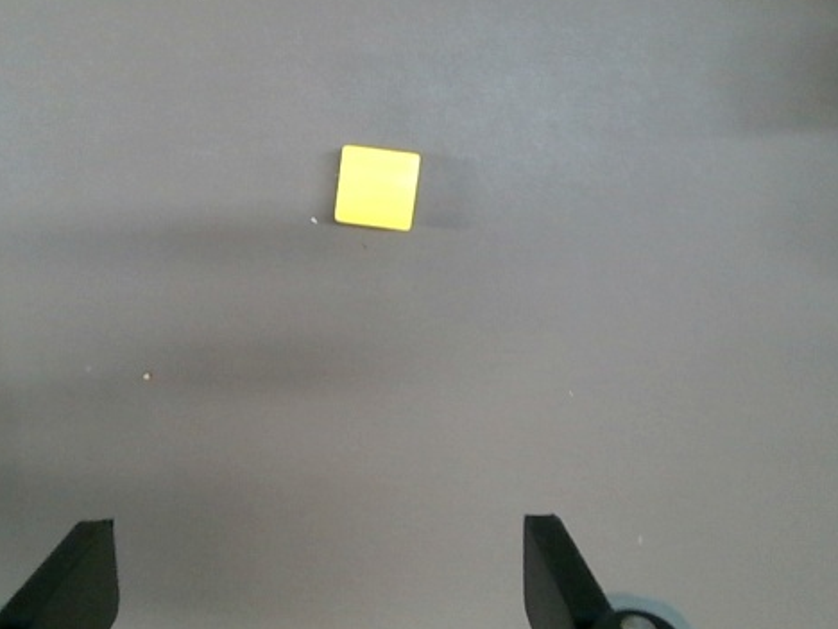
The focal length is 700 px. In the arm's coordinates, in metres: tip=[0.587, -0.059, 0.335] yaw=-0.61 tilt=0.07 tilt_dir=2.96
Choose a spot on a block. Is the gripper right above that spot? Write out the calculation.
Block: pixel (375, 176)
Spot straight below the gripper: (377, 290)
Offset right in the picture ≈ 0.001 m
Offset up in the picture ≈ 0.081 m
Picture right, in the arm's axes = (cos(yaw), sin(yaw)) = (cos(-0.61), sin(-0.61)) = (0.820, -0.573)
Picture up, in the arm's axes = (-sin(yaw), cos(yaw)) = (0.573, 0.820)
Move = offset right · picture right + offset up · picture up = 0.001 · (0.820, -0.573) + 0.081 · (0.573, 0.820) = (0.047, 0.066) m
Target = tip + move = (0.587, -0.059) + (0.047, 0.066) = (0.634, 0.007) m
Length of the move = √(0.047² + 0.066²) = 0.081 m
Lined up (within 0.02 m)? 0.081 ≥ 0.02, so no
